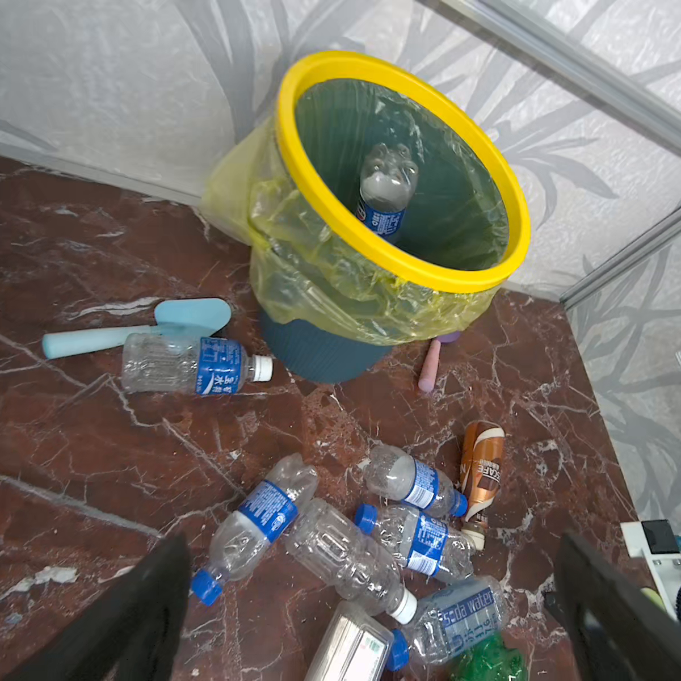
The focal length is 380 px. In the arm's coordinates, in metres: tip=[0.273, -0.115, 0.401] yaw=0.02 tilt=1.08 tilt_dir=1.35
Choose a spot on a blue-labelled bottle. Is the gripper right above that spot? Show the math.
Blue-labelled bottle: at (255, 526)
Going straight down, the gripper lands at: (214, 587)
Gap right in the picture ≈ 0.028 m
Gap up in the picture ≈ 0.050 m
Picture right, in the arm's axes = (cos(yaw), sin(yaw)) = (cos(0.02), sin(0.02)) = (1.000, 0.020)
Picture up, in the arm's axes = (-sin(yaw), cos(yaw)) = (-0.020, 1.000)
Move = gap right * picture right + gap up * picture up = 0.028 * (1.000, 0.020) + 0.050 * (-0.020, 1.000) = (0.027, 0.051) m
New position = tip + move = (0.273, -0.115) + (0.027, 0.051) = (0.300, -0.064) m
Distance to move = sqrt(0.027^2 + 0.051^2) = 0.058 m
Lined up (within 0.02 m)? 0.058 >= 0.02, so no
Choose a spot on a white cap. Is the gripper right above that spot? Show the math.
White cap: at (406, 611)
Going straight down, the gripper lands at: (214, 587)
Gap right in the picture ≈ 0.208 m
Gap up in the picture ≈ -0.021 m
Picture right, in the arm's axes = (cos(yaw), sin(yaw)) = (cos(0.02), sin(0.02)) = (1.000, 0.020)
Picture up, in the arm's axes = (-sin(yaw), cos(yaw)) = (-0.020, 1.000)
Move = gap right * picture right + gap up * picture up = 0.208 * (1.000, 0.020) + (-0.021) * (-0.020, 1.000) = (0.208, -0.017) m
New position = tip + move = (0.273, -0.115) + (0.208, -0.017) = (0.481, -0.132) m
Distance to move = sqrt(0.208^2 + (-0.017)^2) = 0.209 m
Lined up (within 0.02 m)? 0.209 >= 0.02, so no
